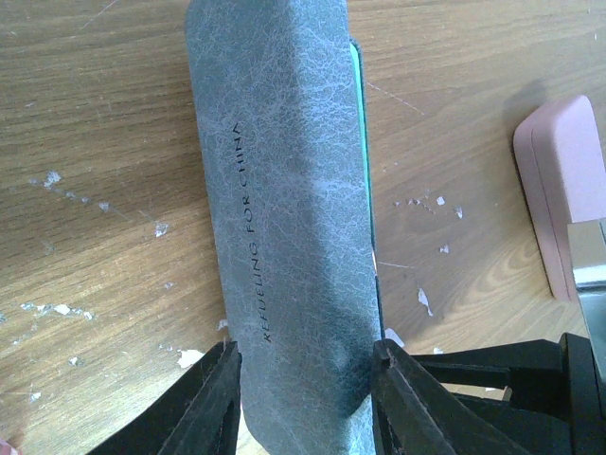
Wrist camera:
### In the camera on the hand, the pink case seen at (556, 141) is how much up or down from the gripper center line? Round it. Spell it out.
Up by two centimetres.

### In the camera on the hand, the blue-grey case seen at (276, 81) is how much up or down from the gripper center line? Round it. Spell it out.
Up by seven centimetres.

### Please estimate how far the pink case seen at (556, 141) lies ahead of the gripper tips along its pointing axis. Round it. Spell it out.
Eighteen centimetres.

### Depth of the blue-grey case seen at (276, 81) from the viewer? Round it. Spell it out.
Nine centimetres.

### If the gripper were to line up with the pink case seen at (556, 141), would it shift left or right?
Right.

